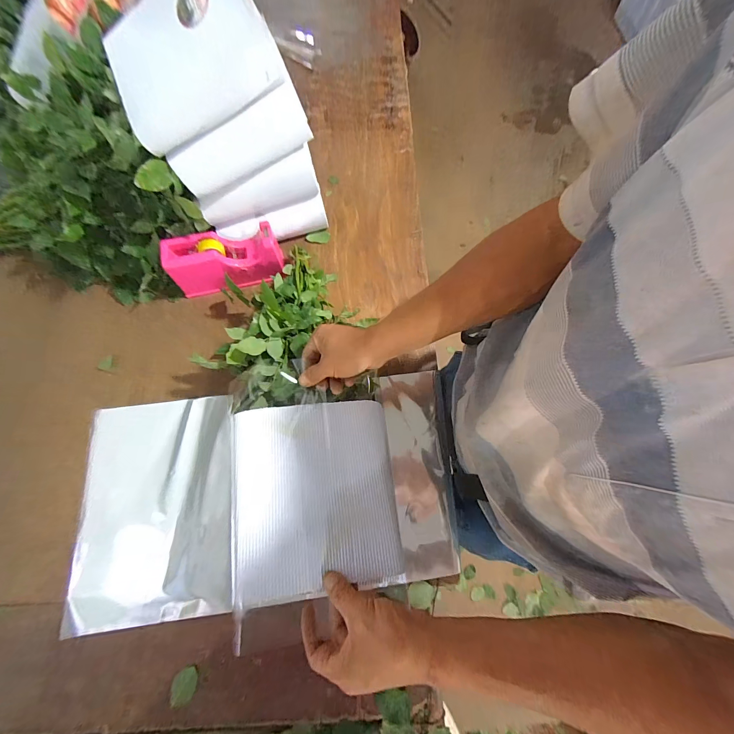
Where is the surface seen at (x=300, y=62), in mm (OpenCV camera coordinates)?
(-175, -804, 856)

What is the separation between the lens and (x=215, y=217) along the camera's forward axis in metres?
0.571

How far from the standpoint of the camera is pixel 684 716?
0.233 meters

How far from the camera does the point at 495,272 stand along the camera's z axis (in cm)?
35.5

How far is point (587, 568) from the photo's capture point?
324mm

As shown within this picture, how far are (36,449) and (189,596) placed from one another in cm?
35.6

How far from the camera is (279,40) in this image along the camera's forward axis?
33.89 inches

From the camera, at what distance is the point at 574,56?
5.962ft

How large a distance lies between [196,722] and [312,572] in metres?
0.286

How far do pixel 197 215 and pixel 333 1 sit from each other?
880 millimetres

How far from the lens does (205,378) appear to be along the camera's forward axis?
572mm

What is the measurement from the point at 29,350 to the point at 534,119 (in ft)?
7.756

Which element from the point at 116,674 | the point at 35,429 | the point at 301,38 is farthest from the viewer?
the point at 301,38

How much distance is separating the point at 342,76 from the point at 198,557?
1.121 meters

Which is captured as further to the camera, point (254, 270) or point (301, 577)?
point (254, 270)

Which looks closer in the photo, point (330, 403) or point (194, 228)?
point (330, 403)

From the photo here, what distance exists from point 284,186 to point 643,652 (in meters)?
0.720

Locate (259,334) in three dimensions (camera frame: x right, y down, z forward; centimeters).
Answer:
(-16.3, -4.9, 49.0)

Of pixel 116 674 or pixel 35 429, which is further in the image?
pixel 35 429

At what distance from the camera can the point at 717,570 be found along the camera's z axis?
0.174 meters

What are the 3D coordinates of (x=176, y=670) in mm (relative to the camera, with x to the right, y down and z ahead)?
(-253, 404, 431)

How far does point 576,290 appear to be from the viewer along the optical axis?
0.247 m

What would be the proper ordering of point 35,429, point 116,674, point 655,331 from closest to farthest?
point 655,331 → point 116,674 → point 35,429
